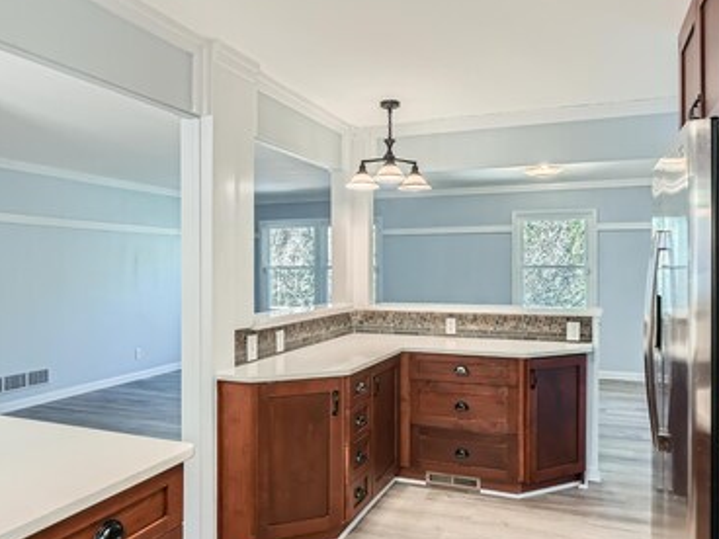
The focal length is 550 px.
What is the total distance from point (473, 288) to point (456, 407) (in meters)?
4.08

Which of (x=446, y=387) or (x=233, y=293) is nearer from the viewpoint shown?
(x=233, y=293)

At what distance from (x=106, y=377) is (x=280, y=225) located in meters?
3.47

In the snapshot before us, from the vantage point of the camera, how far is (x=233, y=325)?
2.95m

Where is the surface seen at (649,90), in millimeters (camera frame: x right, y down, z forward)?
(1831, -1130, 3435)

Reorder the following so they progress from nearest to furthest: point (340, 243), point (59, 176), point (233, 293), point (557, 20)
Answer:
point (557, 20) < point (233, 293) < point (340, 243) < point (59, 176)

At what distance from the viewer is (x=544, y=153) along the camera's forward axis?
392 centimetres

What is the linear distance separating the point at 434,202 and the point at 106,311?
4496 mm

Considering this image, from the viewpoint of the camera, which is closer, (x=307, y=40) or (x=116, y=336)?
(x=307, y=40)

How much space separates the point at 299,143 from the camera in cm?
372

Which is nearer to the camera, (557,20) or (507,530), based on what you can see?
(557,20)

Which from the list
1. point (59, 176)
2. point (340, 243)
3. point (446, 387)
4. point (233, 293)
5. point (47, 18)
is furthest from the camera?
point (59, 176)

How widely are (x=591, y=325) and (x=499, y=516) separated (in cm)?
142

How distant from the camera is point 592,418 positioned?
3817mm

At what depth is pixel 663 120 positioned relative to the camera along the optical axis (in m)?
3.63

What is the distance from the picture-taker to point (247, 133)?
307 centimetres

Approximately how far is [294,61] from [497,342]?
2273mm

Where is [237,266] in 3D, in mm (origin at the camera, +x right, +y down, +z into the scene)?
(-658, -18, 3001)

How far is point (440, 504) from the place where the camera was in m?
3.39

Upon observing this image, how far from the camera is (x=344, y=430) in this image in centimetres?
297

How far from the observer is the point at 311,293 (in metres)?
8.70

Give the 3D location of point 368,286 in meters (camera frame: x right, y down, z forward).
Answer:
(0.07, 0.13, 4.45)

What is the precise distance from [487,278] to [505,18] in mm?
5261
